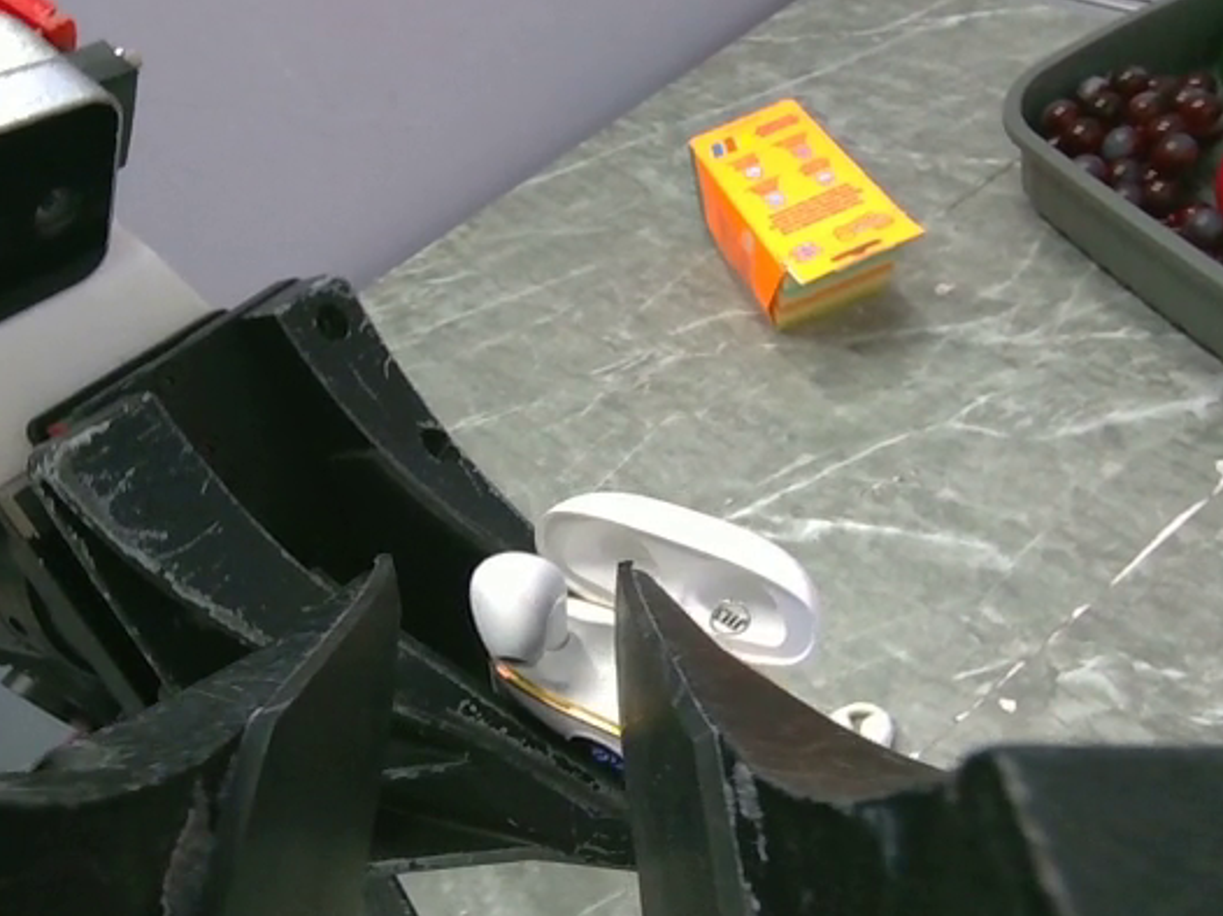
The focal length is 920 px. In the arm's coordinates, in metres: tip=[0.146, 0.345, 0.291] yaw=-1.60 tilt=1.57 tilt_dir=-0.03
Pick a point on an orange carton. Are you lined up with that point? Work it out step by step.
Orange carton: pixel (800, 222)
Going straight down, the gripper lands at: (507, 598)
Gap right in the image ≈ 0.088 m
Gap up in the image ≈ 0.350 m
Image right, in the arm's axes = (cos(yaw), sin(yaw)) = (cos(-1.60), sin(-1.60)) = (-0.029, -1.000)
Image up, in the arm's axes = (-sin(yaw), cos(yaw)) = (1.000, -0.029)
Move = gap right · image right + gap up · image up = 0.088 · (-0.029, -1.000) + 0.350 · (1.000, -0.029) = (0.347, -0.098) m
Goal = tip + move = (0.146, 0.345) + (0.347, -0.098) = (0.493, 0.247) m
Distance to move = √(0.347² + (-0.098)²) = 0.361 m
Lined up (within 0.02 m)? 0.361 ≥ 0.02, so no
